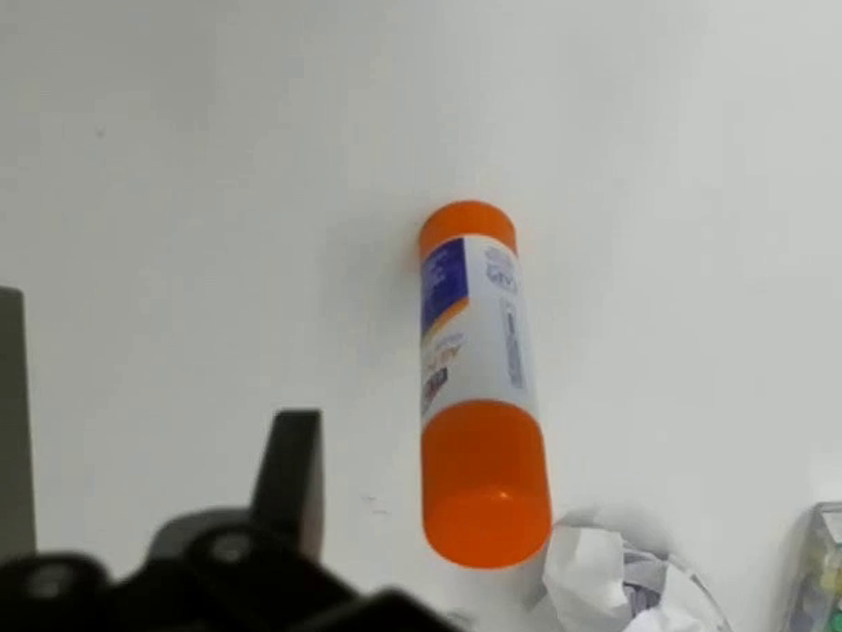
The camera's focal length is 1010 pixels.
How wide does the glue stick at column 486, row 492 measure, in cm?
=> approximately 2.5 cm
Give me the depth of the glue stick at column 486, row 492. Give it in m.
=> approximately 0.200 m
